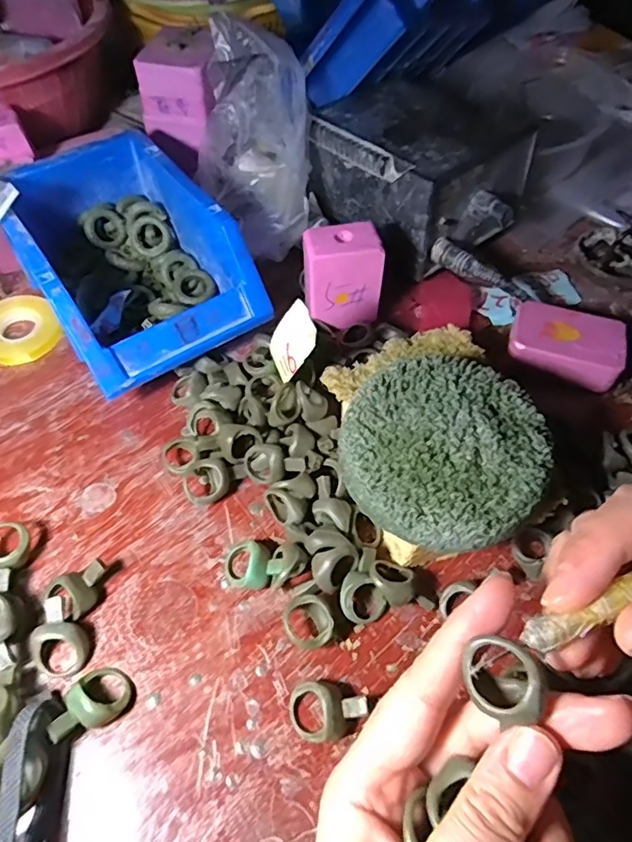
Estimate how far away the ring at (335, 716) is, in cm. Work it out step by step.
Opposite edges: (288, 708), (371, 708)
Actual size ≈ 3.9 cm
Size in pixels = 371 − 288 = 83 px
Focal length ≈ 550 px
Depth = focal length × actual size / size in pixels = 550 × 3.9 / 83 = 25.8 cm
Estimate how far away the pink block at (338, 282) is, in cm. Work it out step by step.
Opposite edges: (344, 223), (343, 329)
Actual size ≈ 7.2 cm
Size in pixels = √((344 − 343)² + (329 − 223)²) = 106 px
Depth = focal length × actual size / size in pixels = 550 × 7.2 / 106 = 37.4 cm
